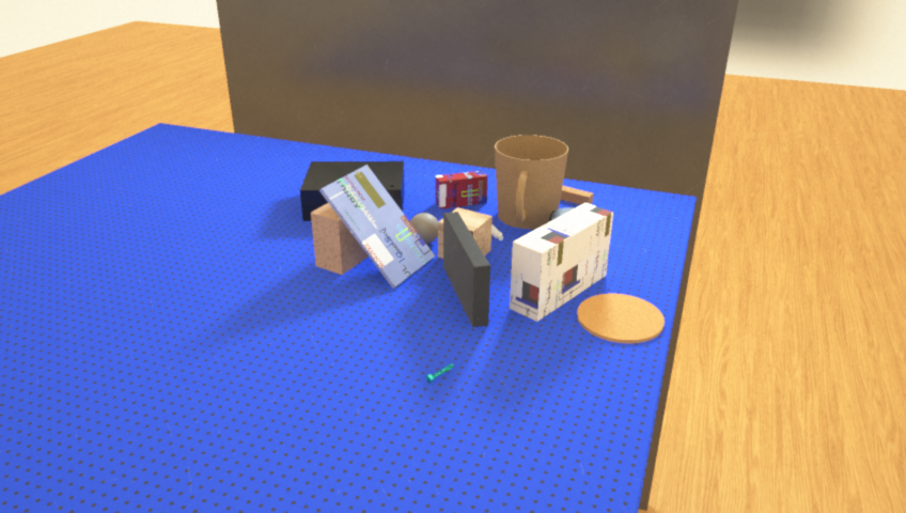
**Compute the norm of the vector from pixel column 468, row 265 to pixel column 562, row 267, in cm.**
10 cm

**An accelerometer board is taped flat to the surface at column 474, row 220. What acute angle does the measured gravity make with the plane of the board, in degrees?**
89°

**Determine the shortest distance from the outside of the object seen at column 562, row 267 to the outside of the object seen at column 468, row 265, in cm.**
3 cm

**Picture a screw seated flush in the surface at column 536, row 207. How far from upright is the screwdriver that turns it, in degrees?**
85°

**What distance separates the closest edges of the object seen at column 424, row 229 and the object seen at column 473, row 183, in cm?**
8 cm

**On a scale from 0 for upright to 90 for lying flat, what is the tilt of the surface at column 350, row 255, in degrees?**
0°

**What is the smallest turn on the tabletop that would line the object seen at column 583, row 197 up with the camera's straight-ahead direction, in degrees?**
56°

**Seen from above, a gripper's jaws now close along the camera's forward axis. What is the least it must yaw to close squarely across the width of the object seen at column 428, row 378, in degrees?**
44°

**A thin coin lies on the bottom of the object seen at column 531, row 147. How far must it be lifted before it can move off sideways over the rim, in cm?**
10 cm

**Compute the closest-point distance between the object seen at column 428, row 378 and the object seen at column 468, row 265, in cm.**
7 cm

